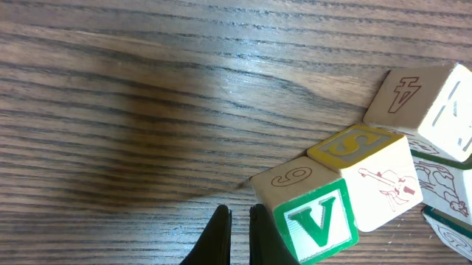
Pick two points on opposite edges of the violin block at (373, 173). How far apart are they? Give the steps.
True size: about 4.1 cm
Endpoints: (346, 129), (398, 214)
Apparent size = sqrt((398 - 346)^2 + (214 - 129)^2) = 100 px
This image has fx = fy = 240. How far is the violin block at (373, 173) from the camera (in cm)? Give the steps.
Distance from the camera = focal length * true size / apparent size = 240 * 4.1 / 100 = 9.8 cm
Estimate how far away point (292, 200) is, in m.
0.086
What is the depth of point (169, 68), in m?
0.096
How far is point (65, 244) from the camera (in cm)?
10.0
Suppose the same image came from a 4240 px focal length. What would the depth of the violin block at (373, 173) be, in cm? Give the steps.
Distance from the camera = focal length * true size / apparent size = 4240 * 4.1 / 100 = 173.8 cm
